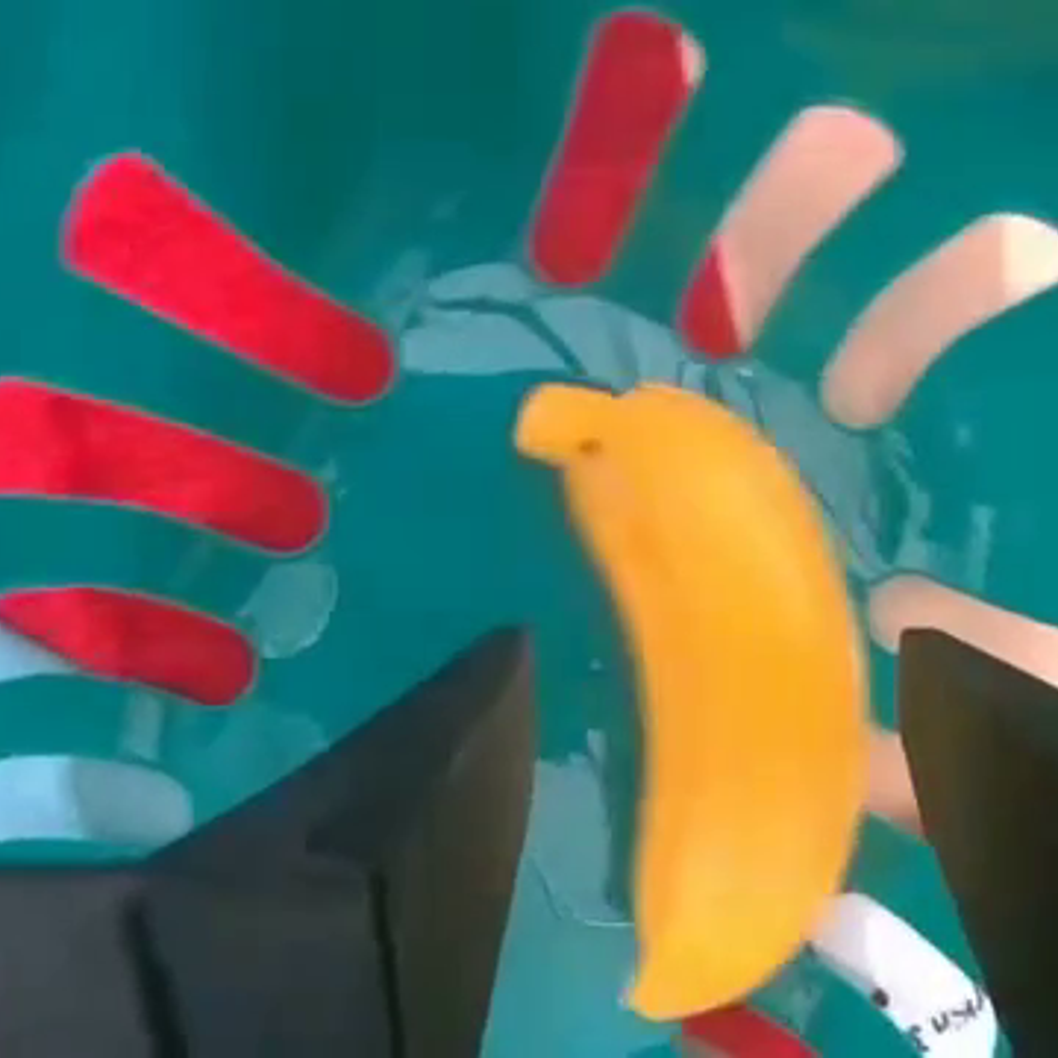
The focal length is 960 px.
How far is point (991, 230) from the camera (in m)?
0.122
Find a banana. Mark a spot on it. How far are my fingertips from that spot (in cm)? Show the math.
Where the fingertips would meet: at (706, 692), depth ~ 10.9 cm
Banana: at (692, 509), depth ~ 12.7 cm
Forward = object depth - fingertip depth = 12.7 - 10.9 = 1.8 cm
Right of the fingertips ~ 0.0 cm
Down from the fingertips ~ -2.1 cm
Straight-line distance = sqrt(forward**2 + right**2 + down**2) = sqrt(1.8**2 + 0.0**2 + (-2.1)**2) = 2.8 cm
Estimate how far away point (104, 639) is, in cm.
14.7
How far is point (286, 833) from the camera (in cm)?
6.2
